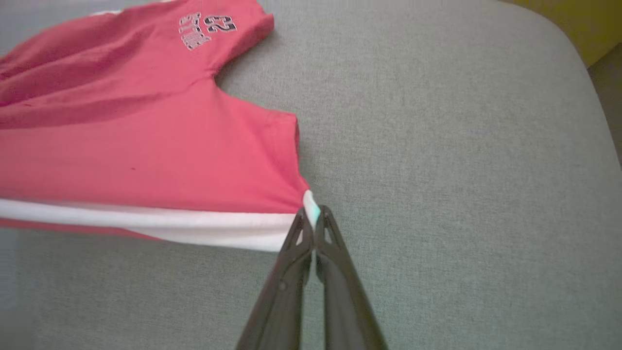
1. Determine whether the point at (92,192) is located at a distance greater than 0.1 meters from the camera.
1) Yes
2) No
1) Yes
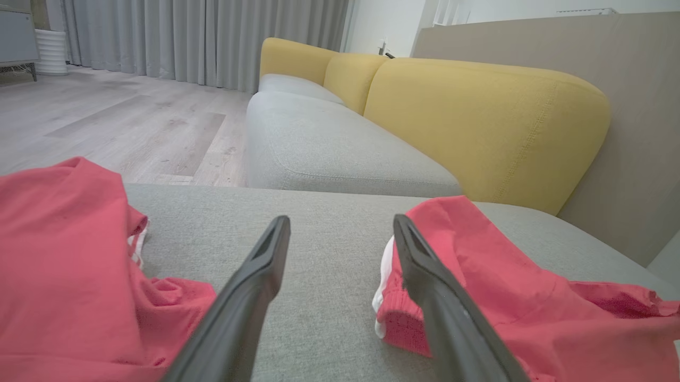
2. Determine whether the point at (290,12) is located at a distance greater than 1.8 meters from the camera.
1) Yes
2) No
1) Yes
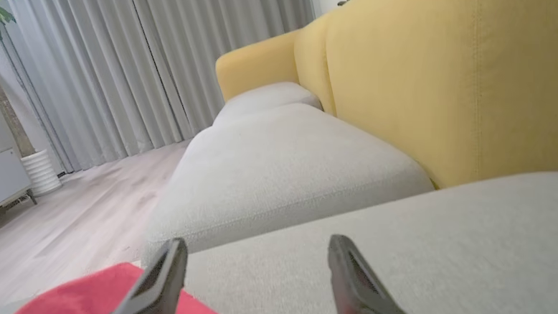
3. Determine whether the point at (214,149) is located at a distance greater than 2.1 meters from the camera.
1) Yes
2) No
2) No
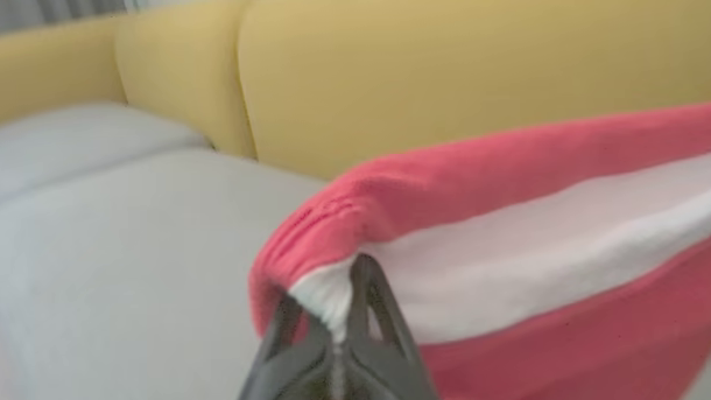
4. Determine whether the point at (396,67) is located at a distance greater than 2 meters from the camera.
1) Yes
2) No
2) No
